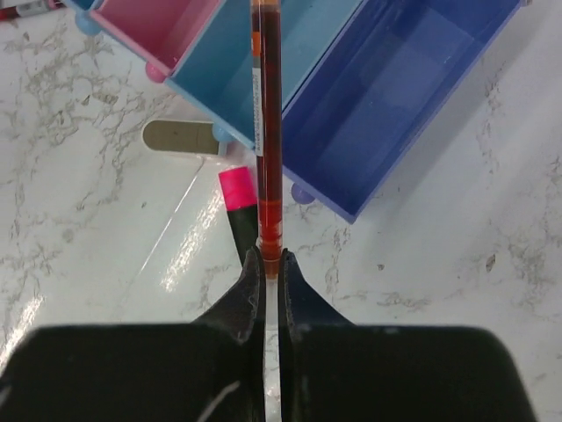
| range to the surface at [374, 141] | 27 cm |
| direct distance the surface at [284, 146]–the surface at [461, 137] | 14 cm |
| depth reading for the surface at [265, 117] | 11 cm |
